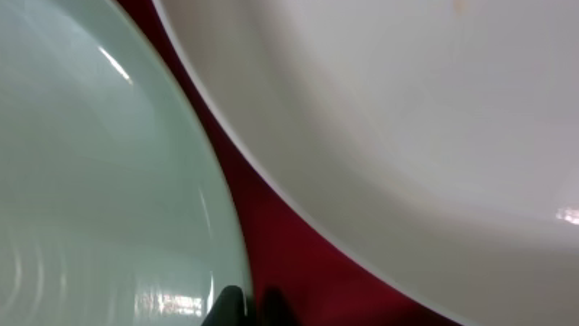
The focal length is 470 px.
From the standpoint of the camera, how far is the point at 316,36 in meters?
0.095

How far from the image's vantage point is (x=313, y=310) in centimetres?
11.4

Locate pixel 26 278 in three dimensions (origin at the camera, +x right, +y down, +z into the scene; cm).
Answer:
(-7.0, 3.1, 12.1)

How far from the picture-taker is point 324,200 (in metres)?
0.089

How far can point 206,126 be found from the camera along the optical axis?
0.103 meters

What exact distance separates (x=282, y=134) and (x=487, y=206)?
0.044m

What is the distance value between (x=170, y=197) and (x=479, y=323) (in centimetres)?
6.7

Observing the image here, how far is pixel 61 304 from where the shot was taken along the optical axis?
4.75 inches

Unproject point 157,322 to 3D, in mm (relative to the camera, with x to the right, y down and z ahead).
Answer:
(-33, 39, 116)

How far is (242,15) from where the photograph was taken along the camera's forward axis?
89mm

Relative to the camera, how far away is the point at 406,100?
3.79 inches

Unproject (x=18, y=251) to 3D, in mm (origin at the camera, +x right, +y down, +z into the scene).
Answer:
(-71, 23, 119)

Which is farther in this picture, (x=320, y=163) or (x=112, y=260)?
(x=112, y=260)

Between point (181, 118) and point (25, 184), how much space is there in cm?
4.8

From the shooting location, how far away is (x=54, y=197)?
0.113 m

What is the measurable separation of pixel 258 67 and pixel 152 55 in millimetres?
25

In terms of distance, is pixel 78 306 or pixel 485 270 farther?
pixel 78 306

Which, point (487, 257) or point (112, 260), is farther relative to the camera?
point (112, 260)

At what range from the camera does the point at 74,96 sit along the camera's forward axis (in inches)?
4.14

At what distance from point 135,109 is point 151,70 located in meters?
0.010

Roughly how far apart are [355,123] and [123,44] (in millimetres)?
53
